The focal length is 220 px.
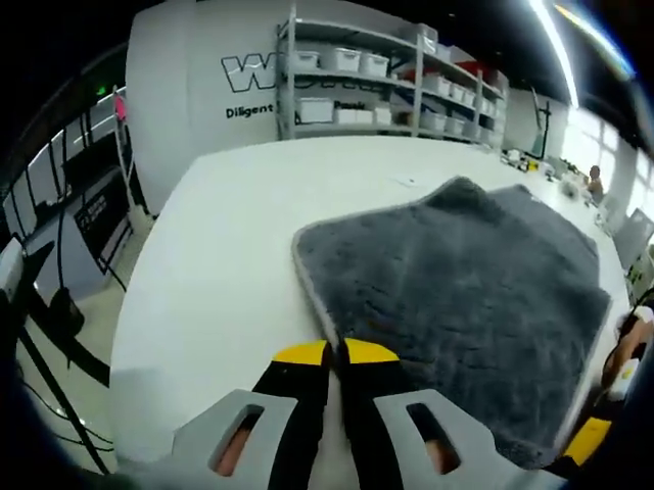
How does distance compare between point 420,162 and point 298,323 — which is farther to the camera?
point 420,162

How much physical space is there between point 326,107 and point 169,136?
5.512ft

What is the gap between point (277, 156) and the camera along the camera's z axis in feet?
1.85

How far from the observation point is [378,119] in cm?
227.5

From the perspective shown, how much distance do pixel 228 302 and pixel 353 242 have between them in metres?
0.13

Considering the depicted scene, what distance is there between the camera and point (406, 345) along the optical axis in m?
0.12

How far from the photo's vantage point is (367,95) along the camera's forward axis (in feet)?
7.72

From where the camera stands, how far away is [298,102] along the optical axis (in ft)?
6.02

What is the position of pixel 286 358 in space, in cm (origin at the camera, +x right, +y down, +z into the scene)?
(-2.0, 5.2, 8.8)

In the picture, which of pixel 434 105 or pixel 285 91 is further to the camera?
pixel 434 105

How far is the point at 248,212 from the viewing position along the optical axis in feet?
0.95

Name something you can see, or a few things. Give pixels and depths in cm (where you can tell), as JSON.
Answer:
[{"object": "grey towel", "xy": [459, 276]}, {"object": "white table", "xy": [225, 254], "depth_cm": 21.4}]

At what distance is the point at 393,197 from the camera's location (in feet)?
1.09

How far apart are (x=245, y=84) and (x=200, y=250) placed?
240.5 centimetres

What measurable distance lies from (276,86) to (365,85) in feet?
3.81

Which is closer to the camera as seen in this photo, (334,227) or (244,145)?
(334,227)

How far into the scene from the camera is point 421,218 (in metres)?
0.23

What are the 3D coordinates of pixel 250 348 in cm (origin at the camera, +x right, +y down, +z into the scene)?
(-5.6, 7.3, 13.1)
